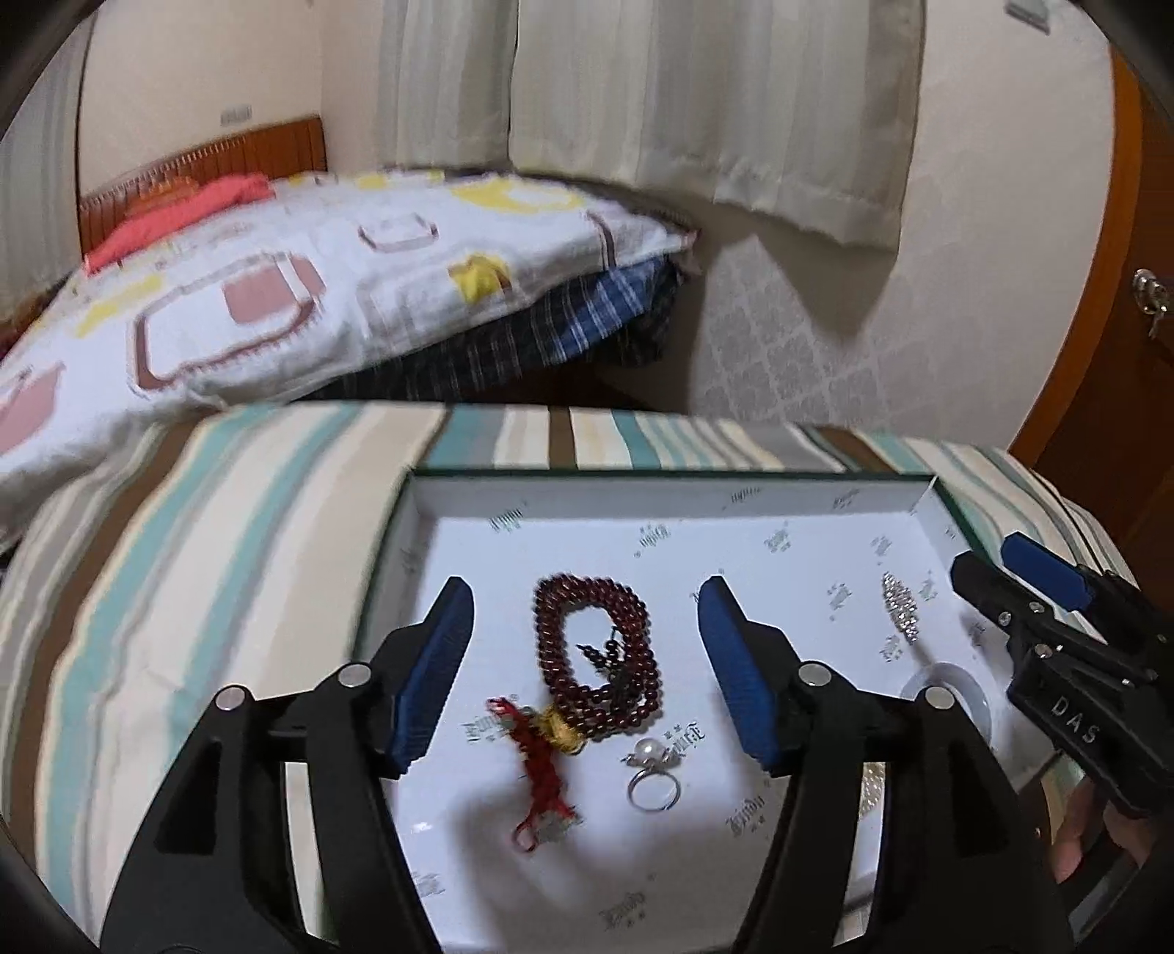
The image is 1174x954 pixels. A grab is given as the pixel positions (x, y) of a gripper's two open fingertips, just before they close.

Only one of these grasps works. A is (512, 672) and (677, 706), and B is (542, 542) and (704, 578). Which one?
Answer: A

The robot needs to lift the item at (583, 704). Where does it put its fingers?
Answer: [[469, 680], [682, 660]]

